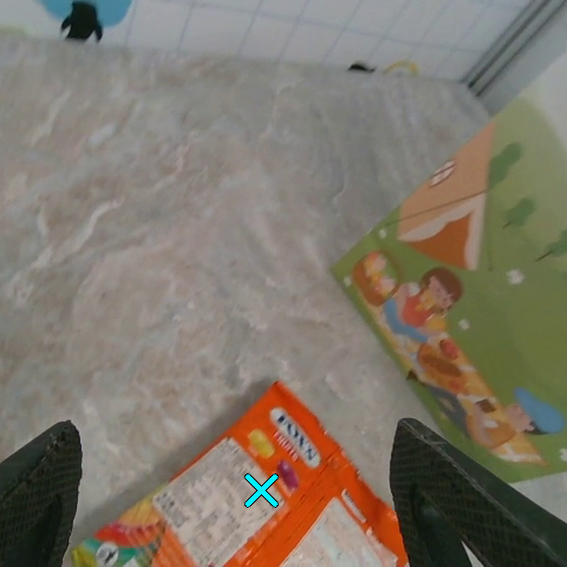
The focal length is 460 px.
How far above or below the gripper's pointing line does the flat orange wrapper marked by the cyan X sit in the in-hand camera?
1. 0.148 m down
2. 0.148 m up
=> 1
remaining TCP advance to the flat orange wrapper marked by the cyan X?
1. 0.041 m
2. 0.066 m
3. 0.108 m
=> 3
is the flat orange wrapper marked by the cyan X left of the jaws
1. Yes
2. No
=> 2
